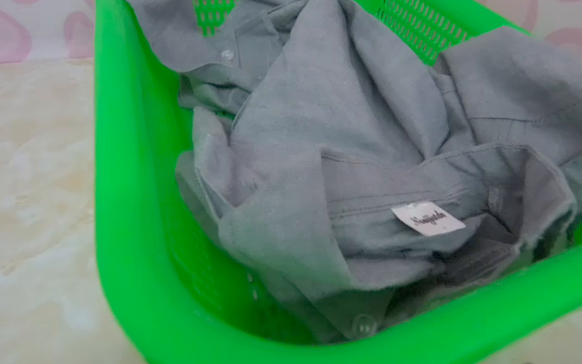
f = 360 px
distance camera to the grey shirt at <350, 120>:
209mm
camera depth of the spot at <256, 63>:
283mm
the spot at <283, 90>-the spot at <82, 153> closer to camera:
the spot at <283, 90>
camera proximity the spot at <99, 56> vs the spot at <361, 23>:
the spot at <99, 56>
distance from the grey shirt at <350, 120> to the spot at <256, 63>:
109mm
the spot at <361, 23> ↔ the spot at <245, 45> distance:
95mm
distance the spot at <82, 153> to the spot at <531, 136>:
302mm
depth at the spot at <531, 136>:
194mm
